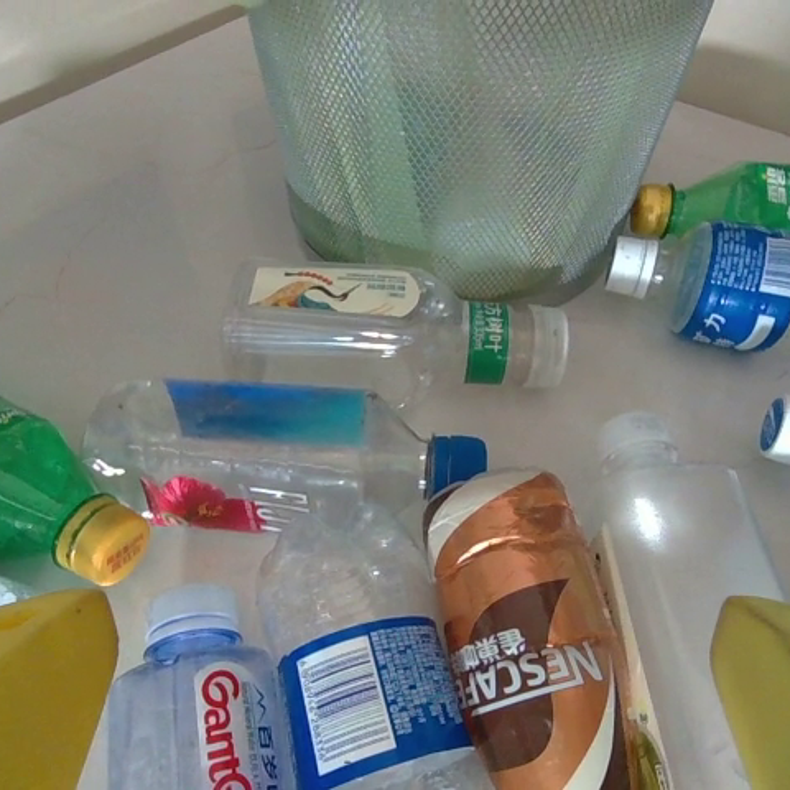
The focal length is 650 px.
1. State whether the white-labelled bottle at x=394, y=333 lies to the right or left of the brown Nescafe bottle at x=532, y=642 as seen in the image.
left
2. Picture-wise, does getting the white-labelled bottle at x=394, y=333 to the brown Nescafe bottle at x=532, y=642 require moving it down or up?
down
